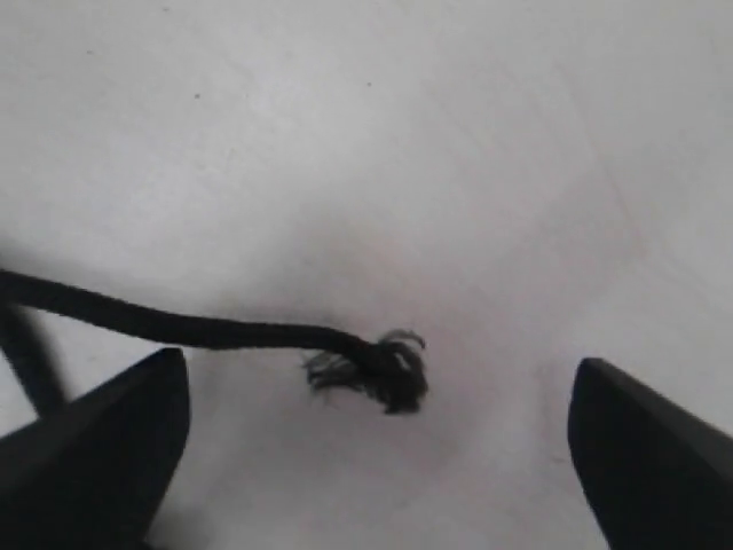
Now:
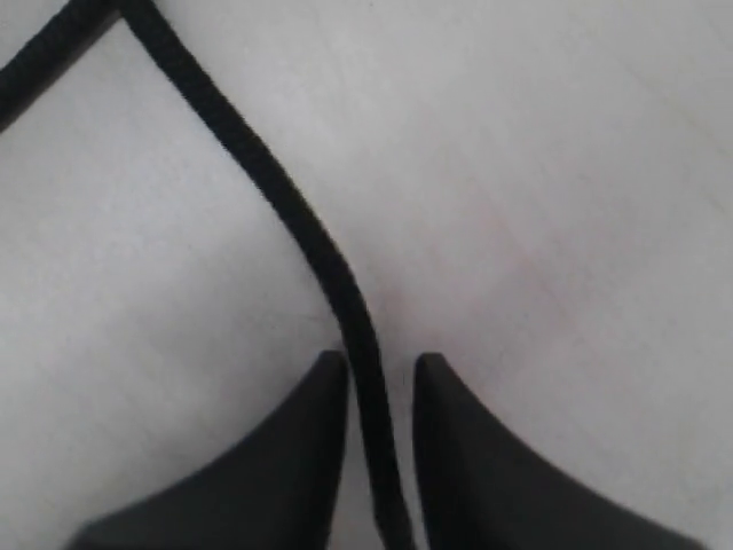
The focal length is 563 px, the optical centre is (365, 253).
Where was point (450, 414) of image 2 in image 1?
on the gripper
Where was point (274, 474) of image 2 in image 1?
on the gripper
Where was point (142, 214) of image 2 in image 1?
out of view
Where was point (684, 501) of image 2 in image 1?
out of view
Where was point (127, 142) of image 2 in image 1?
out of view
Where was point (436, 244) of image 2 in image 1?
out of view
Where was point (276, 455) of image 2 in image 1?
on the gripper
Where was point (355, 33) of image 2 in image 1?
out of view
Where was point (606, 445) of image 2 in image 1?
out of view
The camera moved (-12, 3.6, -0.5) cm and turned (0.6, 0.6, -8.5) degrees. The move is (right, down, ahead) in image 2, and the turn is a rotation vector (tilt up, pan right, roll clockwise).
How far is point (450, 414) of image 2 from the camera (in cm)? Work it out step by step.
In image 1: it moves with the camera, so can't triangulate
Depth by eye ≈ 9.0 cm
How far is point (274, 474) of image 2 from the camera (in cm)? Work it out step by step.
In image 1: it moves with the camera, so can't triangulate
Depth by eye ≈ 7.0 cm
